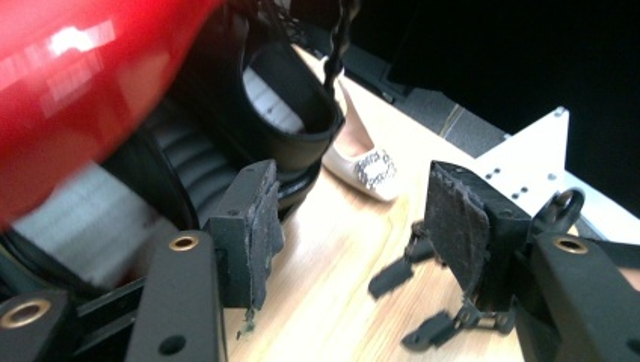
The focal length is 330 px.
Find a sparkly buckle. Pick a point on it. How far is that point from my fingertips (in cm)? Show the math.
Where the fingertips would meet: at (349, 186), depth ≈ 11.2 cm
Sparkly buckle: at (375, 168), depth ≈ 42.9 cm
Ahead = object depth - fingertip depth = 42.9 - 11.2 = 31.7 cm
Right of the fingertips ≈ 6.2 cm
Down from the fingertips ≈ -1.9 cm
Total distance = sqrt(ahead^2 + right^2 + down^2) = sqrt(31.7^2 + 6.2^2 + (-1.9)^2) = 32.4 cm
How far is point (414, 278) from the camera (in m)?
0.400
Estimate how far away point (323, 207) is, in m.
0.428
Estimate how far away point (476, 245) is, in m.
0.080
